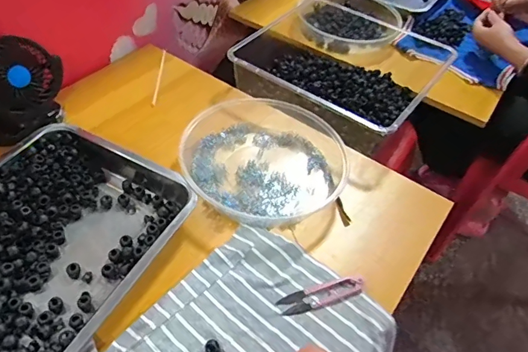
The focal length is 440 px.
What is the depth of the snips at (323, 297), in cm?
48.8
